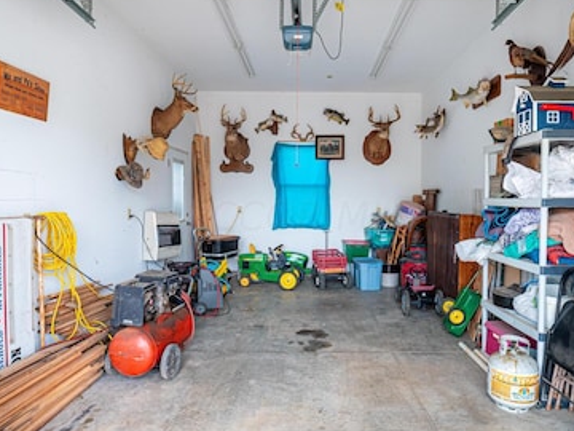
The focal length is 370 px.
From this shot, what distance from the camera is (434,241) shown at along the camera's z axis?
4.88 meters

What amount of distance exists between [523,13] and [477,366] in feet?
10.6

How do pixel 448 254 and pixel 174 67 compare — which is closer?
pixel 448 254

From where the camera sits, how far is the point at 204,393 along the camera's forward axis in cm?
277

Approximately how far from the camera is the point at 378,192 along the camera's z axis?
685 cm

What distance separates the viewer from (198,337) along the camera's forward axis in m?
3.89

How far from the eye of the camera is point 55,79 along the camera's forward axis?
3134 mm

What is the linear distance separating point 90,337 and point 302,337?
1.90 meters

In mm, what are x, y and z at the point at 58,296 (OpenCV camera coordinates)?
(-1795, 641, 3092)

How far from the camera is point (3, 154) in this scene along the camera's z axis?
8.66 ft

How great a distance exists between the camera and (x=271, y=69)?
562cm

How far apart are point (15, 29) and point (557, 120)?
377cm

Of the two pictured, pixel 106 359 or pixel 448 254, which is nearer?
pixel 106 359

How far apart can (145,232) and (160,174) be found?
983mm

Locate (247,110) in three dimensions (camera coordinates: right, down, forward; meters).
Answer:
(-0.68, -1.91, 6.88)

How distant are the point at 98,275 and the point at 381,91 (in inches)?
213

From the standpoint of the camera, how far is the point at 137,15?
4022mm

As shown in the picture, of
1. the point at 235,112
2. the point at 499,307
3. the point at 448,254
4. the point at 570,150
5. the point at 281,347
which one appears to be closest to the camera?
the point at 570,150

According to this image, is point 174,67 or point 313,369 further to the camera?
point 174,67

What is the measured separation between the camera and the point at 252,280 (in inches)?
251

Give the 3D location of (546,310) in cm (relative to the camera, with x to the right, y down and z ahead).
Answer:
(178, 65, 241)

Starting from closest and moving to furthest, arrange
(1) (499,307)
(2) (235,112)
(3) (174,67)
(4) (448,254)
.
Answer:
(1) (499,307), (4) (448,254), (3) (174,67), (2) (235,112)

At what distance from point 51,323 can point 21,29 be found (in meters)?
2.13
